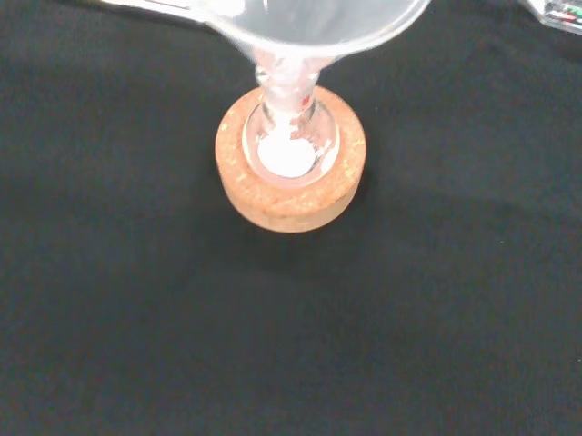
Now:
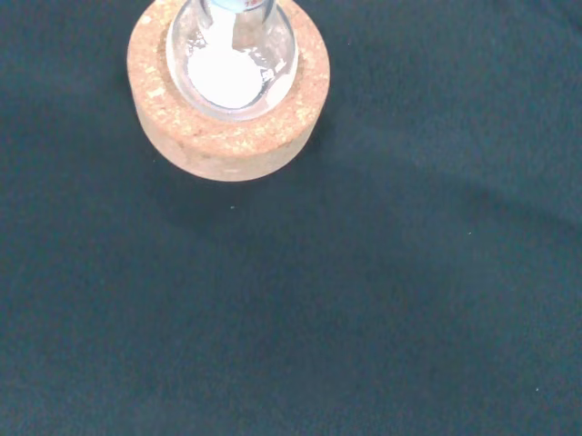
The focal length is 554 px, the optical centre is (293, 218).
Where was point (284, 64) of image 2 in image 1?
[330, 141]
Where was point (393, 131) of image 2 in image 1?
[423, 170]
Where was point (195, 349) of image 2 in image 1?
[299, 362]
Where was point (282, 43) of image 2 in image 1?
[326, 127]
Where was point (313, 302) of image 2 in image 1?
[382, 314]
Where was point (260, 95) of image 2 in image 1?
[315, 165]
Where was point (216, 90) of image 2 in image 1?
[284, 168]
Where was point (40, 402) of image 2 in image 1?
[195, 416]
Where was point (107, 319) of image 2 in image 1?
[231, 348]
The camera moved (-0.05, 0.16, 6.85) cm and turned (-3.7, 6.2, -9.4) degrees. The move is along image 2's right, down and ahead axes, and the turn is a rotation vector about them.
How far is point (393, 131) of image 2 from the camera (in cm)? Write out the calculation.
In image 1: (423, 170)
Lens distortion: small
Corrected for the turn = (423, 170) rotated by (3.7, -6.2, 9.4) degrees = (371, 152)
Shift in x = 371 − 393 = -22 px
Pixels from centre = 371 − 293 = 78 px
Depth = (focal length × move right − pixels from centre × move ahead) ÷ shift = (554 × (-0.05) − 78 × 6.85) ÷ (-22) = (-27.7 − 534.3) ÷ (-22) = -562 ÷ (-22) = 25.5 cm
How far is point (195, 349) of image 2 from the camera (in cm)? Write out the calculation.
In image 1: (299, 362)
Lens distortion: small
Corrected for the turn = (299, 362) rotated by (3.7, -6.2, 9.4) degrees = (219, 320)
Shift in y = 320 − 349 = -29 px
Pixels from centre = 320 − 218 = 102 px
Depth = (focal length × move down − pixels from centre × move ahead) ÷ shift = (554 × 0.16 − 102 × 6.85) ÷ (-29) = (88.64 − 698.7) ÷ (-29) = -610.06 ÷ (-29) = 21.0 cm
